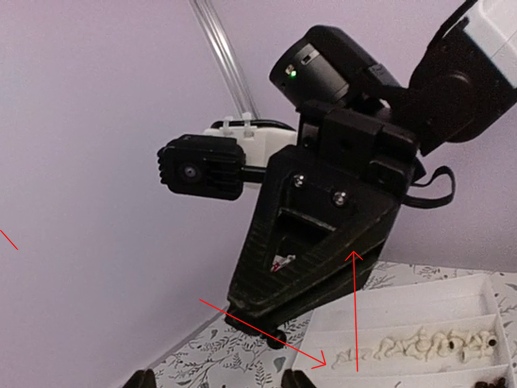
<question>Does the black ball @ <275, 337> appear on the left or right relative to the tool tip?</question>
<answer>Right.</answer>
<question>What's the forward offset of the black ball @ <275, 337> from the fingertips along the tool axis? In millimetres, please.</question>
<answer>24 millimetres.</answer>
